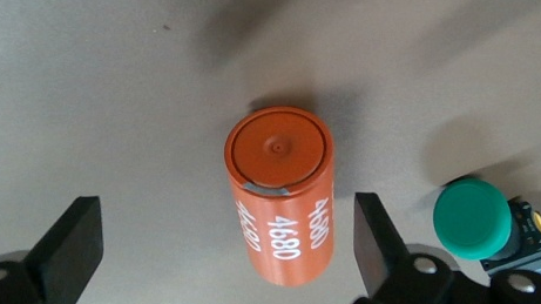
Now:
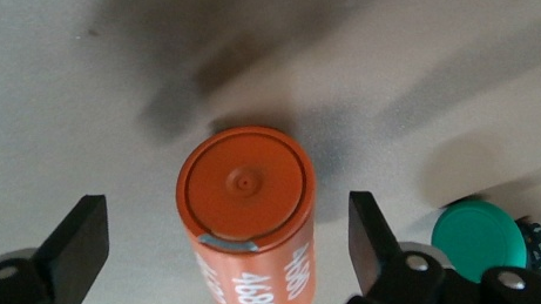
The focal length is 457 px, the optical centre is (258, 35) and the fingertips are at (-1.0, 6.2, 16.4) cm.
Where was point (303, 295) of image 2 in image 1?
[323, 247]
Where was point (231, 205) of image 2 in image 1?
[267, 162]
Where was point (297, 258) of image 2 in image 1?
[319, 209]
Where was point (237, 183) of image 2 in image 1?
[272, 147]
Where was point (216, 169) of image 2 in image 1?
[255, 137]
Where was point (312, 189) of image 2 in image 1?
[331, 153]
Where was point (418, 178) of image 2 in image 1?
[420, 158]
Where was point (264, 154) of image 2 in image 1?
[293, 127]
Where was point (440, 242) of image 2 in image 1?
[440, 218]
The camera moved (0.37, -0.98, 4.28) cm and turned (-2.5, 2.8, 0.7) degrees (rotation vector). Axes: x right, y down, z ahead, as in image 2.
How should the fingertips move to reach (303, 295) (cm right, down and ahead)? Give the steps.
Same point in image 1: (323, 247)
Lens distortion: small
With the camera's turn undone = (323, 247) rotated by (2.5, -2.8, -0.7) degrees = (302, 221)
Parallax in y = 221 − 295 = -74 px
Pixels from centre = 221 − 35 = 186 px
Depth = (focal length × move down − pixels from centre × move ahead) / parallax = (457 × (-0.98) − 186 × 4.28) / (-74) = (-447.86 − 796.08) / (-74) = -1243.94 / (-74) = 16.8 cm
Right of the camera = (x − centre x) × depth / focal length = (303 − 258) × 16.8 / 457 = 1.7 cm
Down from the camera = (y − centre y) × depth / focal length = (295 − 35) × 16.8 / 457 = 9.6 cm
Offset = (right, down, depth) − fingertips = (1.7, 9.6, 16.8) − (-1.0, 6.2, 16.4) = (2.7, 3.4, 0.4) cm
Would the fingertips close on that exact spot? no
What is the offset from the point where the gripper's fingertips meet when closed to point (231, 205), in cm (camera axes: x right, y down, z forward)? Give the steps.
Same point in image 1: (267, 162)
Lens distortion: small
With the camera's turn undone = (267, 162) rotated by (2.5, -2.8, -0.7) degrees = (246, 141)
Parallax in y = 141 − 205 = -64 px
Pixels from centre = 141 − 35 = 106 px
Depth = (focal length × move down − pixels from centre × move ahead) / parallax = (457 × (-0.98) − 106 × 4.28) / (-64) = (-447.86 − 453.68) / (-64) = -901.54 / (-64) = 14.1 cm
Right of the camera = (x − centre x) × depth / focal length = (231 − 258) × 14.1 / 457 = -0.8 cm
Down from the camera = (y − centre y) × depth / focal length = (205 − 35) × 14.1 / 457 = 5.2 cm
Offset = (right, down, depth) − fingertips = (-0.8, 5.2, 14.1) − (-1.0, 6.2, 16.4) = (0.2, -1.0, -2.3) cm
Would the fingertips close on that exact spot? maybe
